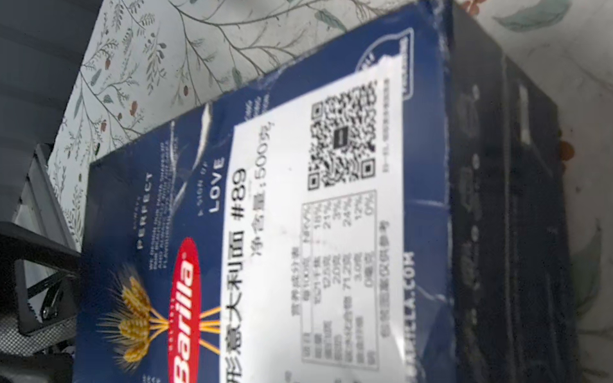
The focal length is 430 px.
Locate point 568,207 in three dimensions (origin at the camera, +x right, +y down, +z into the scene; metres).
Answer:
(0.086, 0.005, 0.128)

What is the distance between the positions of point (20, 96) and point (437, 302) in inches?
22.99

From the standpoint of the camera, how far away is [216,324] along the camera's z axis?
0.131 metres

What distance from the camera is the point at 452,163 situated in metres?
0.081

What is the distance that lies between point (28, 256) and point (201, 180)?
14.1cm

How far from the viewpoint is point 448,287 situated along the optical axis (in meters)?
0.076

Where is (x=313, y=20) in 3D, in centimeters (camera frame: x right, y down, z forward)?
(0.6, -8.5, 23.8)

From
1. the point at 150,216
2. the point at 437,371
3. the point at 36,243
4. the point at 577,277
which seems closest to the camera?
the point at 437,371

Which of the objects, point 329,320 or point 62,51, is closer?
point 329,320

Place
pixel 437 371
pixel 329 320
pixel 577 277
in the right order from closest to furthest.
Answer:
pixel 437 371, pixel 329 320, pixel 577 277

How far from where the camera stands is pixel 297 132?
11.6cm

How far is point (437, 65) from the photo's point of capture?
86 millimetres

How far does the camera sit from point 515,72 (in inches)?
4.25

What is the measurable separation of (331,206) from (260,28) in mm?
199

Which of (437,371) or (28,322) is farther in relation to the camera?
(28,322)

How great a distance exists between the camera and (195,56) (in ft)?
1.072

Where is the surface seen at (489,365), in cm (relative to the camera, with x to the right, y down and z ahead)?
(3.7, 3.3, 8.1)

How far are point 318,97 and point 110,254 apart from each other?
0.130m

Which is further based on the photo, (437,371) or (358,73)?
(358,73)

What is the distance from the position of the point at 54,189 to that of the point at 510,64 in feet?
1.640

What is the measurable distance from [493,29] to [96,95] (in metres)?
0.394

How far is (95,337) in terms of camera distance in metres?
0.201

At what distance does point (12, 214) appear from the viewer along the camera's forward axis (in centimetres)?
60.9
